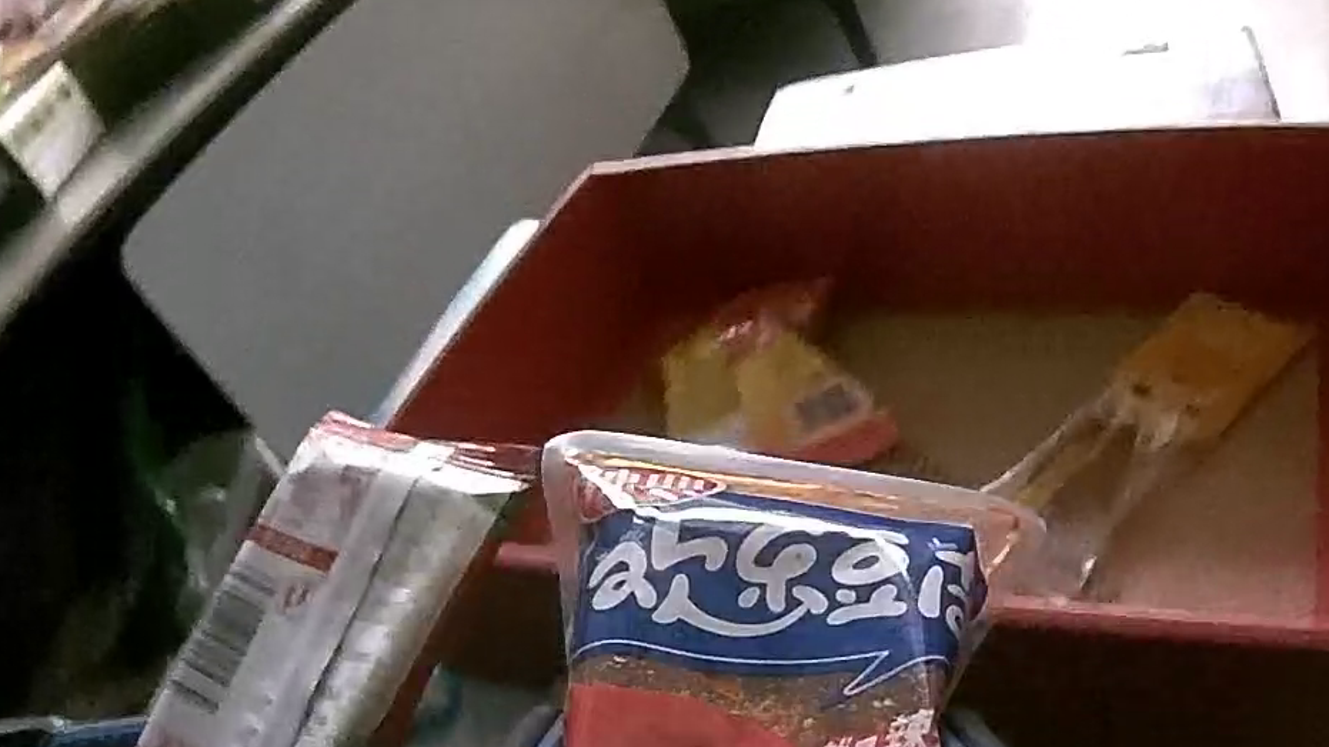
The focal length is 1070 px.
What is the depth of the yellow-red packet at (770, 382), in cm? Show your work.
Real span ≈ 6.5 cm
Edges: (661, 398), (848, 372)
Span in pixels = √((848 − 661)² + (398 − 372)²) = 189 px
Depth = focal length × real span ÷ span in pixels = 1070 × 6.5 ÷ 189 = 36.8 cm
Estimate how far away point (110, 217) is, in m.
0.449
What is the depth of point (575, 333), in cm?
38.0
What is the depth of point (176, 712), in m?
0.184
